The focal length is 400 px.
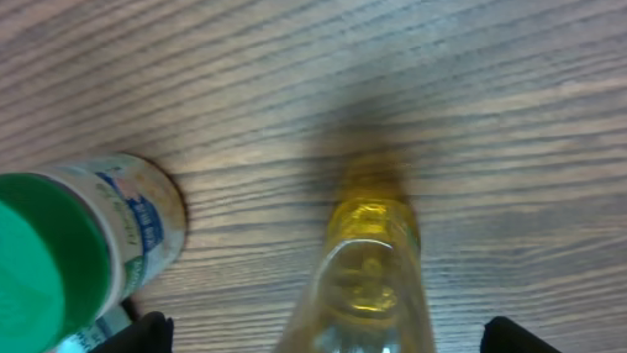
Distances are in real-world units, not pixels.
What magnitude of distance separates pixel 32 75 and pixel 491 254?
25.0cm

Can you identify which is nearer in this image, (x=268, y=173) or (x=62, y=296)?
(x=62, y=296)

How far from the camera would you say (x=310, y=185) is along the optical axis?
19.9 cm

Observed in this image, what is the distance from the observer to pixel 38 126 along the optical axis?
22.1cm

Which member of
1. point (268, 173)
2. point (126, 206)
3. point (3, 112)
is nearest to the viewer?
point (126, 206)

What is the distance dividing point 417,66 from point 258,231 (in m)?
0.112

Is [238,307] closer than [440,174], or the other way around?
[440,174]

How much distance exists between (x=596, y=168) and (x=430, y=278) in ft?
0.300

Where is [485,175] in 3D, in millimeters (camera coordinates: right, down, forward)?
(80, 0, 182)

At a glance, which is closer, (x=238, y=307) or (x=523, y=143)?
(x=523, y=143)

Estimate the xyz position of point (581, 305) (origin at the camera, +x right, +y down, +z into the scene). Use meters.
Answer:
(0.131, 0.063, 0.184)

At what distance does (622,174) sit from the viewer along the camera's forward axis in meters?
0.170

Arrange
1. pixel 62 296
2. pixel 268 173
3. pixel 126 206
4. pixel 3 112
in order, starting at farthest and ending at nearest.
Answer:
pixel 3 112
pixel 268 173
pixel 126 206
pixel 62 296

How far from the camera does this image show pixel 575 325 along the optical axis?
18.6 cm

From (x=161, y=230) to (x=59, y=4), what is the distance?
0.124 metres

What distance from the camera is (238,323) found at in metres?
0.221

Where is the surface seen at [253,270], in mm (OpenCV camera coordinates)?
(-31, 50, 213)

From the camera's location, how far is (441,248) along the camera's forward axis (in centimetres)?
19.2

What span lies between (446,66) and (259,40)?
0.283ft

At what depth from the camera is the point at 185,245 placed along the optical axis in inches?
8.60

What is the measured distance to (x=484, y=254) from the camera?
0.188 meters

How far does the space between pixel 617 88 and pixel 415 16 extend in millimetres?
93

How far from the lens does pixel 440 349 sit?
0.202m
